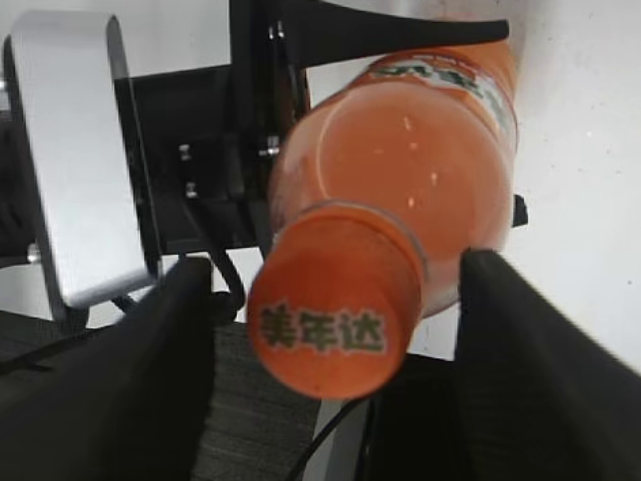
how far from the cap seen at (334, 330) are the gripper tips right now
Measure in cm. 1.3 cm
